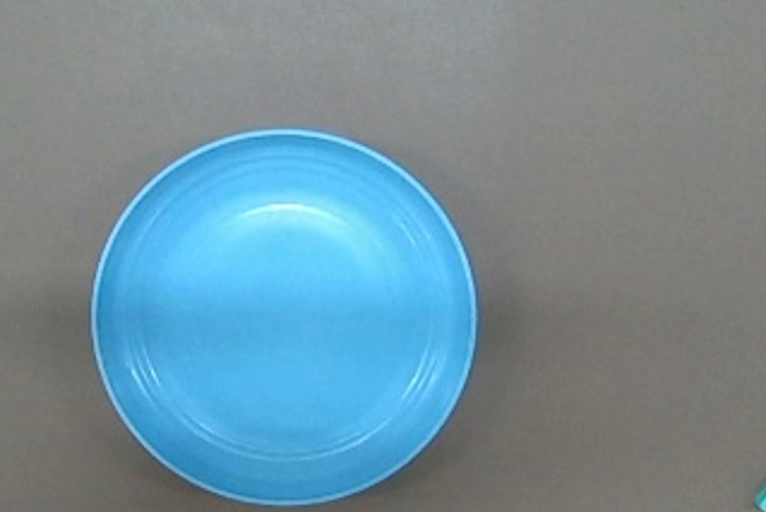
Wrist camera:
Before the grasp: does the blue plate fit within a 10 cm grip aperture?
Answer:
no
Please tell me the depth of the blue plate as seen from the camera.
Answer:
about 49.6 cm
